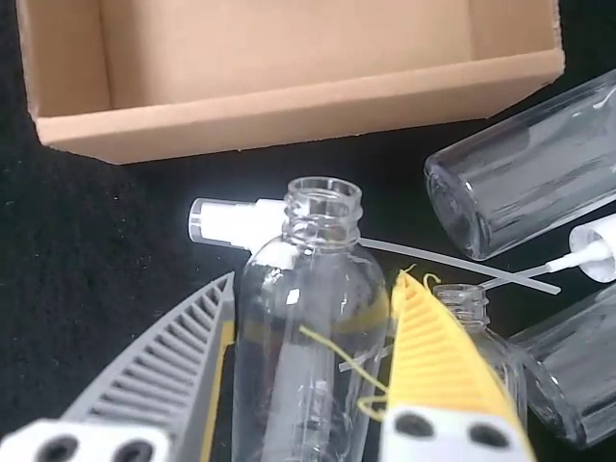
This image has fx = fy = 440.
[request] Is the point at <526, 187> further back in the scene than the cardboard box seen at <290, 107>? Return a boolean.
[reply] True
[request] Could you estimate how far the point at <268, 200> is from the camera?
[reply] ~17 cm
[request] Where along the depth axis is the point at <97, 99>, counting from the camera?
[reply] ~17 cm
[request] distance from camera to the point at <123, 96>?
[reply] ~19 cm
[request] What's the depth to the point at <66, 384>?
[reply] ~18 cm
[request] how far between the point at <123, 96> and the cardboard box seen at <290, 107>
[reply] ~10 cm
